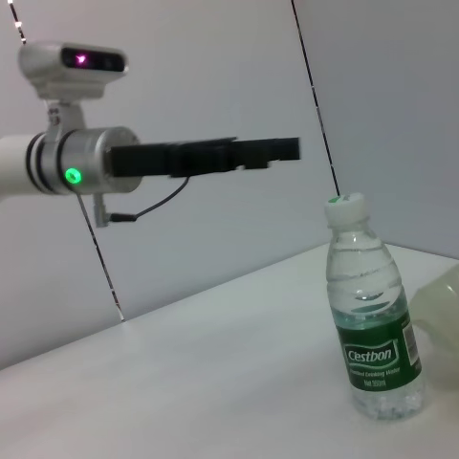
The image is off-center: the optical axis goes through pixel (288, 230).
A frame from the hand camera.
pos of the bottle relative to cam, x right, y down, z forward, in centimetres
(6.0, 5.3, 43.5)
